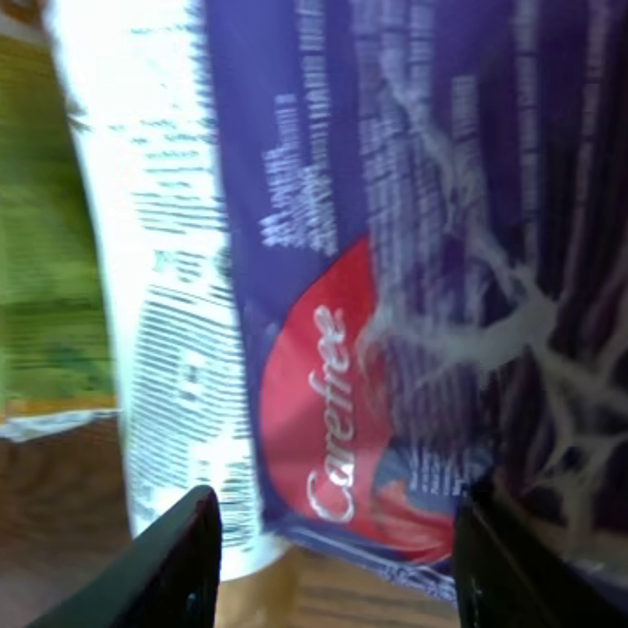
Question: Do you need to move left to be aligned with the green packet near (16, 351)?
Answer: yes

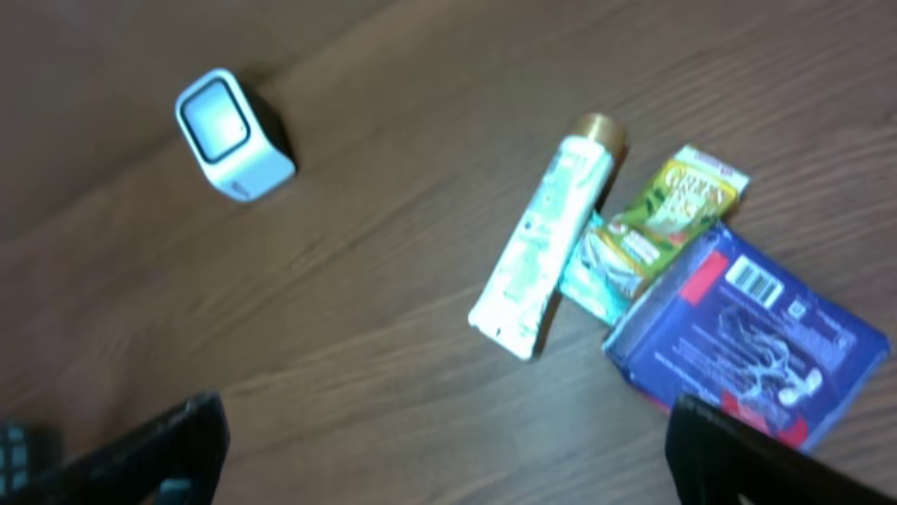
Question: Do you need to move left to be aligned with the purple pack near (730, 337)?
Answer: no

